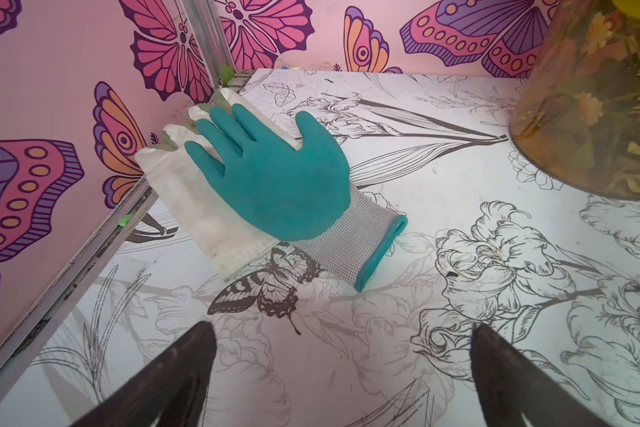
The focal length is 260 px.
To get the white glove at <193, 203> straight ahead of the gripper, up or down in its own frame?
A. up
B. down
B. down
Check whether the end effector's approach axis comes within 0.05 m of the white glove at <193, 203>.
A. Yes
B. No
B. No
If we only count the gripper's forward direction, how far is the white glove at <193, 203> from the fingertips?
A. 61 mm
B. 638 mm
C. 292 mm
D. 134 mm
D. 134 mm
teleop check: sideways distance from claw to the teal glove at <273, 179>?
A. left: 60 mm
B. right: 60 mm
A. left: 60 mm
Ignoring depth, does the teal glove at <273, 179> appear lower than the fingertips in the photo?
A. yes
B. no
B. no
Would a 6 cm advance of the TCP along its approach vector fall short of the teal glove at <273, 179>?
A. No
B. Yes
B. Yes
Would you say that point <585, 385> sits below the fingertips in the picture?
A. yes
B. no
A. yes
